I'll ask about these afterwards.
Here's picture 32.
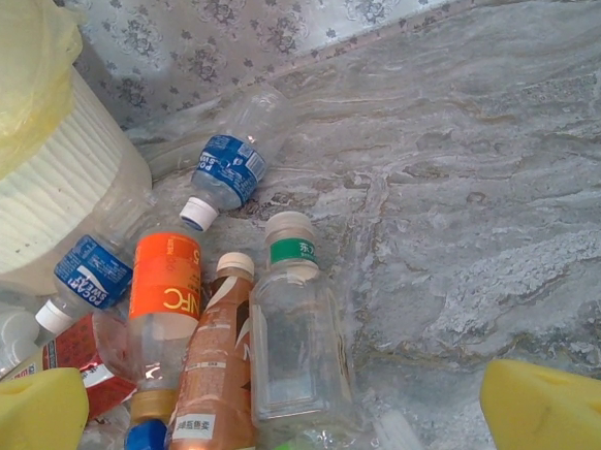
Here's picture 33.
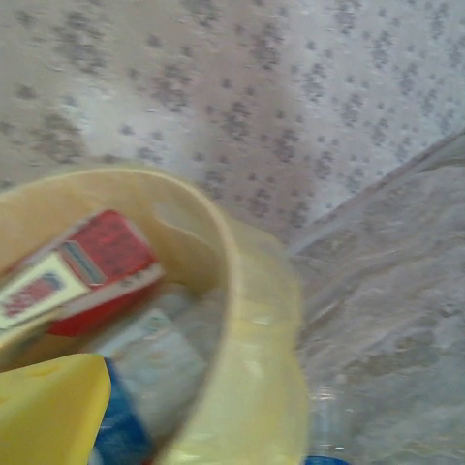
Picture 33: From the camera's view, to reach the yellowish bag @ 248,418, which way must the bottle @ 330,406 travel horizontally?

left

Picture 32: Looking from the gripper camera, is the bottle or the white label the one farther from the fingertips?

bottle

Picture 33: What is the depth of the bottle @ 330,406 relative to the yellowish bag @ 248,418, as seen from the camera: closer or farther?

farther

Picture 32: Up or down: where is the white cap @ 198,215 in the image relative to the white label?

up

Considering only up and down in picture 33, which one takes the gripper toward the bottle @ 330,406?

down

